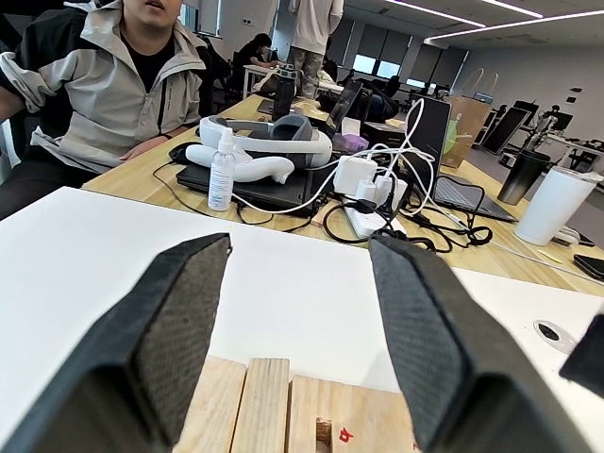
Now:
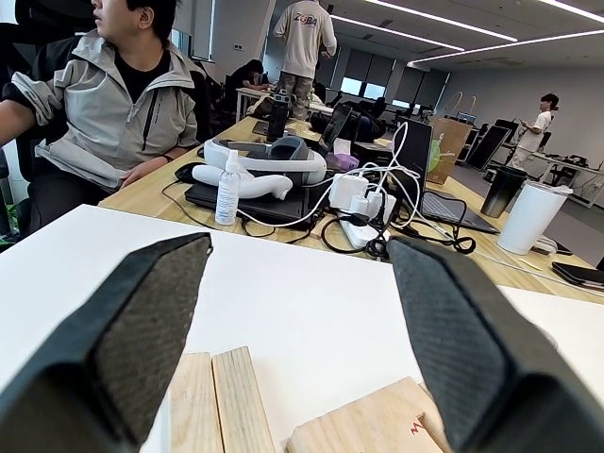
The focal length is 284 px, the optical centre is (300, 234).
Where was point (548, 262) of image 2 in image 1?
[570, 255]
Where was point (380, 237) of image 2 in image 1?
[388, 226]
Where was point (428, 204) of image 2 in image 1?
[442, 190]
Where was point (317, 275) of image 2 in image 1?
[316, 267]
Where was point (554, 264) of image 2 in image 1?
[576, 257]
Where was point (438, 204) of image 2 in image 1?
[452, 190]
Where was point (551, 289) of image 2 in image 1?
[572, 284]
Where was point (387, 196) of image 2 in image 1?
[397, 181]
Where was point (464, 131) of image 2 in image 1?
[484, 112]
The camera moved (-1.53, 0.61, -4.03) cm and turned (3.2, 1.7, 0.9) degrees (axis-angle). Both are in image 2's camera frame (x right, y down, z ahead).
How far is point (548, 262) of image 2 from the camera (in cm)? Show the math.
Same point in image 1: (570, 255)
Lens distortion: small
Corrected for the turn = (570, 255) rotated by (-3.2, -1.7, -0.9) degrees = (556, 266)
Parallax in x = 556 - 548 = 8 px, too small to triangulate
Estimated depth: about 70.0 cm
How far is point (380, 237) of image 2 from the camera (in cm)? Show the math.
Same point in image 1: (388, 226)
Lens distortion: small
Corrected for the turn = (388, 226) rotated by (-3.2, -1.7, -0.9) degrees = (379, 241)
Parallax in y = 241 - 237 = 4 px, too small to triangulate
Estimated depth: about 55.8 cm
